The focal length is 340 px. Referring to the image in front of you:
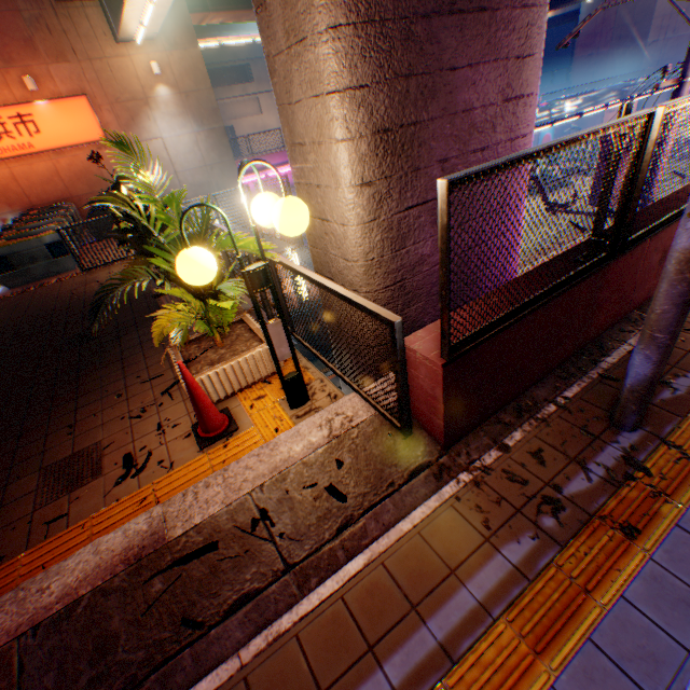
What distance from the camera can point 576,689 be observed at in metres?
1.79

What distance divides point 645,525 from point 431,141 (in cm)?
380

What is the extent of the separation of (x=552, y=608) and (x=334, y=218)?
374 cm

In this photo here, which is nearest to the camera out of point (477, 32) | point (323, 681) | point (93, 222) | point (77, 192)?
point (323, 681)

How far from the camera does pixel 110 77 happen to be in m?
14.3

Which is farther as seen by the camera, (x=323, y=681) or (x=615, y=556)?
(x=615, y=556)

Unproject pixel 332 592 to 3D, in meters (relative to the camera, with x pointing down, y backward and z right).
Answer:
(1.68, -2.34, -0.08)

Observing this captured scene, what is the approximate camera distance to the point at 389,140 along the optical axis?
3387mm

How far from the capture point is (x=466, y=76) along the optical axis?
3562 mm

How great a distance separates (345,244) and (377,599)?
128 inches

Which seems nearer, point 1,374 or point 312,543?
point 312,543

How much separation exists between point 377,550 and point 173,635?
1422mm

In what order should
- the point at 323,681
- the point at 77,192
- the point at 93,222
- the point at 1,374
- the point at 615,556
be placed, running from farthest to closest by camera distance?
the point at 77,192 → the point at 93,222 → the point at 1,374 → the point at 615,556 → the point at 323,681

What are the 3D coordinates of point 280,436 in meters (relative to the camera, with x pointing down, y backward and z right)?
(0.86, -3.26, -0.61)

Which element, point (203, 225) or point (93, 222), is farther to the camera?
point (93, 222)

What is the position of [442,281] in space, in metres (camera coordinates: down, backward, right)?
(-0.38, -2.10, 0.59)

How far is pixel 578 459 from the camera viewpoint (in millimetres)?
2818

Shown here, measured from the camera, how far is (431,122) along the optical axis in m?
3.56

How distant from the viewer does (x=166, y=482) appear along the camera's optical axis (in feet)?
10.1

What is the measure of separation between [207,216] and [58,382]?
12.0ft

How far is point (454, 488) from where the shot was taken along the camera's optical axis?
2793mm

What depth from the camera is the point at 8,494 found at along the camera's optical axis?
10.9 feet

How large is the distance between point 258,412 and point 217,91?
147 feet
